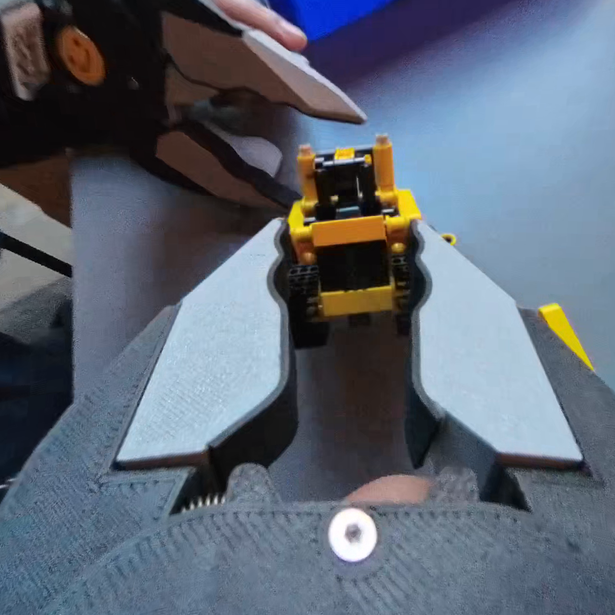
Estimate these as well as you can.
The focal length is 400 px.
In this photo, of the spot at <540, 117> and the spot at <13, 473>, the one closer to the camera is the spot at <540, 117>.
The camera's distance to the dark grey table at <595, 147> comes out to 18.5 cm.
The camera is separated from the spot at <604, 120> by 18.7 cm.
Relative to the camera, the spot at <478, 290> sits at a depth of 9.5 cm.
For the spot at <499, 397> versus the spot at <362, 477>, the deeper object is the spot at <362, 477>.
